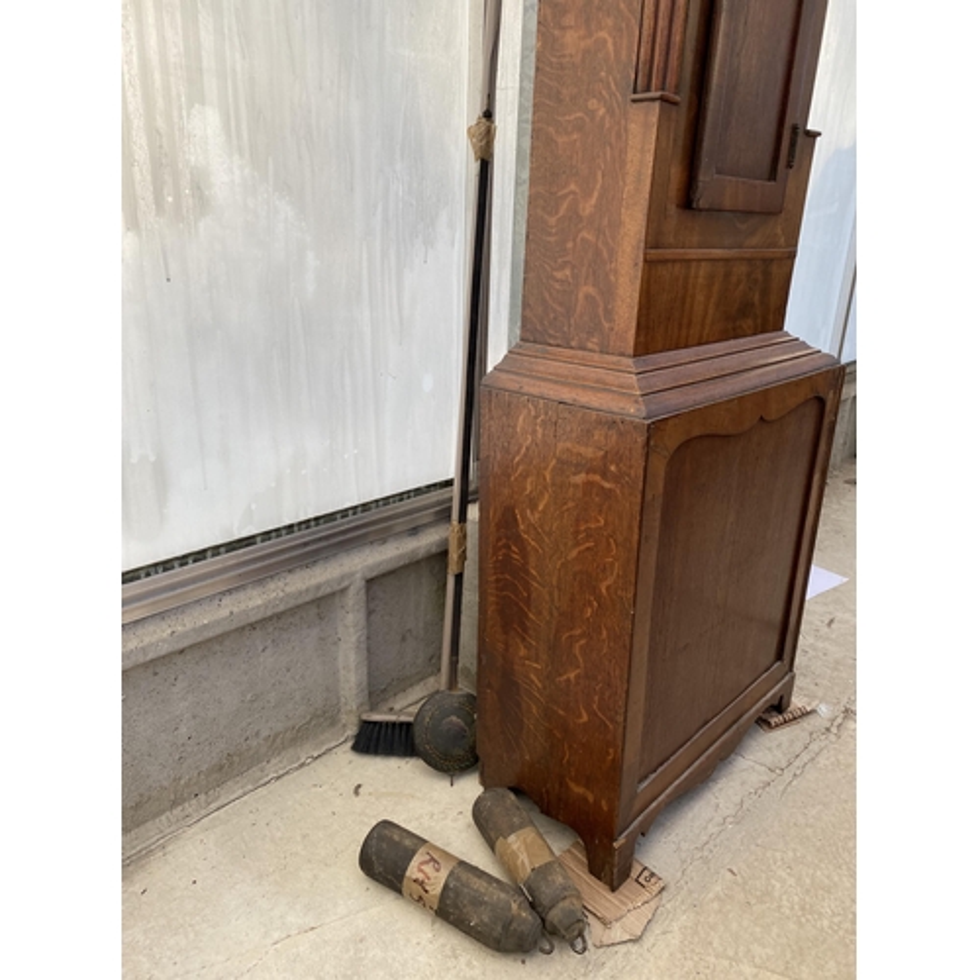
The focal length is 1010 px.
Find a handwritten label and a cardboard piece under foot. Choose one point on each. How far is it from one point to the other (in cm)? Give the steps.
Handwritten label: at (428, 875), depth ≈ 116.3 cm
Cardboard piece under foot: at (614, 904), depth ≈ 119.9 cm
Difference in the image plane ≈ 22.4 cm
Depth difference = 119.9 - 116.3 = 3.6 cm
Straight-line distance = √(difference in the image plane² + depth difference²) = √(22.4² + 3.6²) = 22.7 cm
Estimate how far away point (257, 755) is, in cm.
138.5
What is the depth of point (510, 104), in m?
1.423
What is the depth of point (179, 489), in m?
1.224
